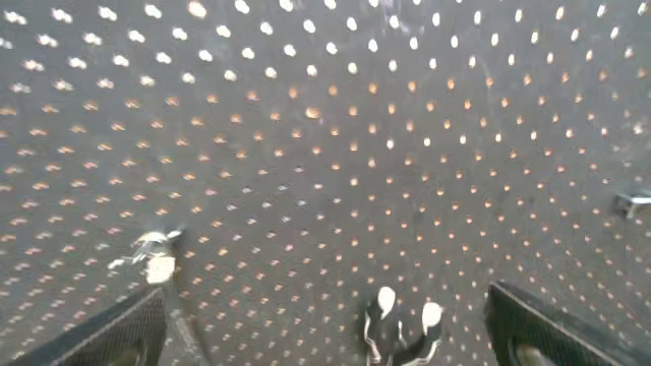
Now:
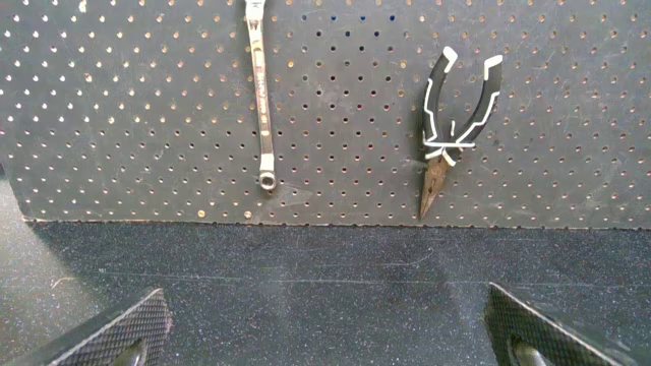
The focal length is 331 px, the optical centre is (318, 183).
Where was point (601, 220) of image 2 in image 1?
out of view
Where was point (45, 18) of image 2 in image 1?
out of view
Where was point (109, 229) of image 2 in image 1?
out of view
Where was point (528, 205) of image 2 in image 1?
out of view
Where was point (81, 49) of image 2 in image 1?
out of view
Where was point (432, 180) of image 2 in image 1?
out of view
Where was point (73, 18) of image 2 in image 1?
out of view
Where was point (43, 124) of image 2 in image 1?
out of view
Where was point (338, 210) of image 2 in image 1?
out of view
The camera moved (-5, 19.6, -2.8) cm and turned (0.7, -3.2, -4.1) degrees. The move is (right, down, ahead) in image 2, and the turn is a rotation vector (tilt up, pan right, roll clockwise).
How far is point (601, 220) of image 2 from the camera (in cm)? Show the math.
Same point in image 1: out of view, so can't triangulate
Estimated depth ~ 35.2 cm
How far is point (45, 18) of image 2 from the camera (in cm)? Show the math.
Same point in image 1: out of view, so can't triangulate
Estimated depth ~ 29.4 cm
